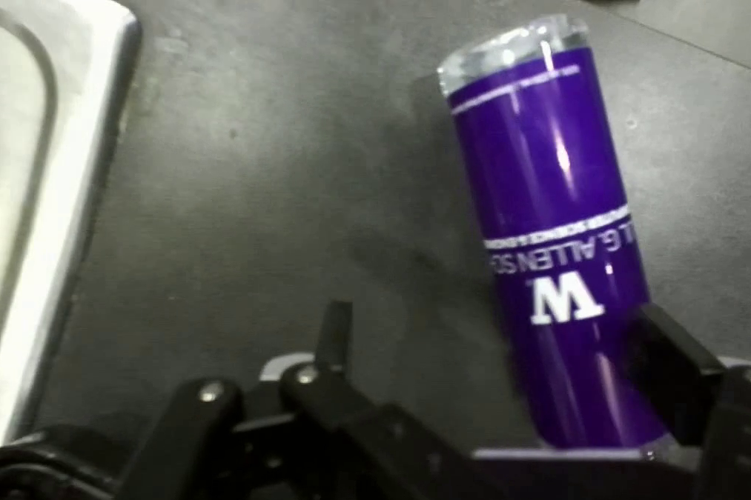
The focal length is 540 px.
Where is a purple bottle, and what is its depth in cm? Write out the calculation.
Position in the image: (552, 185)
Edge pixels: (488, 256), (632, 221)
Span in the image = √((632 - 488)² + (256 - 221)²) = 148 px
Actual span ≈ 4.5 cm
Depth = focal length × actual span / span in the image = 540 × 4.5 / 148 = 16.4 cm
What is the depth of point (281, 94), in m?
0.20
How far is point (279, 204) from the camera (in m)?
0.21
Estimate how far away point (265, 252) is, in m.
0.21
